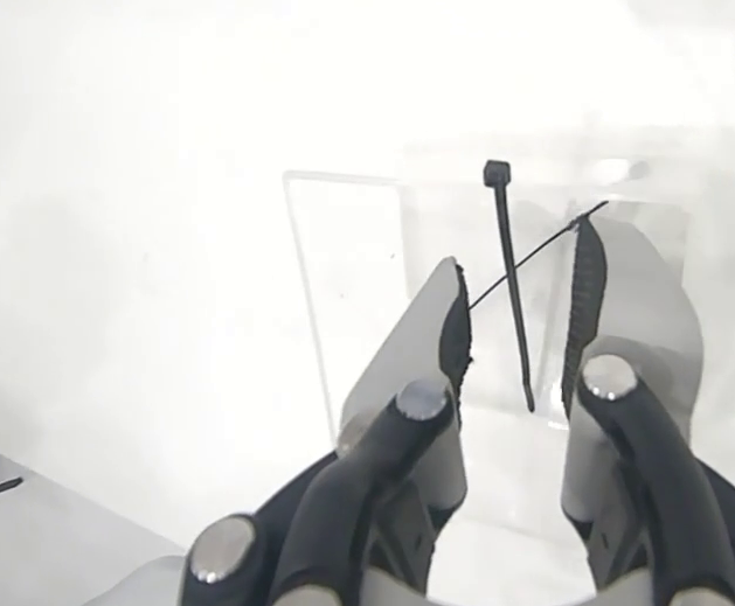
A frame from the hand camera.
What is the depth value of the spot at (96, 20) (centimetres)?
Estimated at 20.6 centimetres.
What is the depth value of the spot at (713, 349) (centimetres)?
Estimated at 12.5 centimetres.
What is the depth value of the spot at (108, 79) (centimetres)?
Estimated at 21.5 centimetres.
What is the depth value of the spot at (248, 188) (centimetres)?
Estimated at 19.8 centimetres.
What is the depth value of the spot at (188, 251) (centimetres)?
Estimated at 23.1 centimetres.
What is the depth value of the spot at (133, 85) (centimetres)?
Estimated at 20.9 centimetres.
